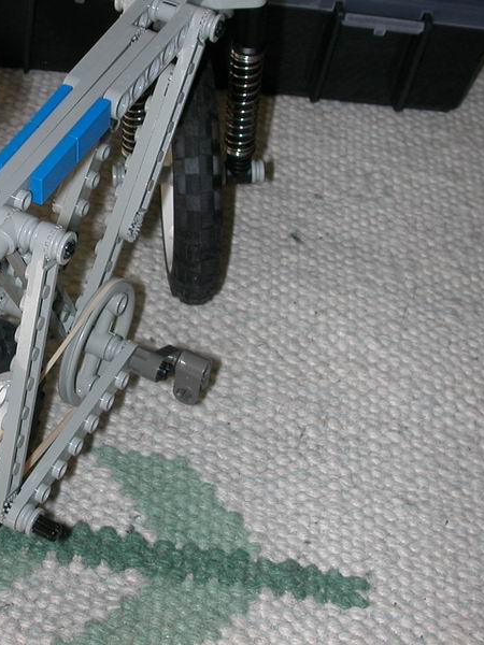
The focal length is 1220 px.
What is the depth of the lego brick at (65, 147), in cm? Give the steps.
Endpoints: (110, 106), (31, 196)
True span ≈ 2.8 cm
Apparent span = √((110 − 31)² + (196 − 106)²) = 120 px
Depth = focal length × true span / apparent span = 1220 × 2.8 / 120 = 28.5 cm
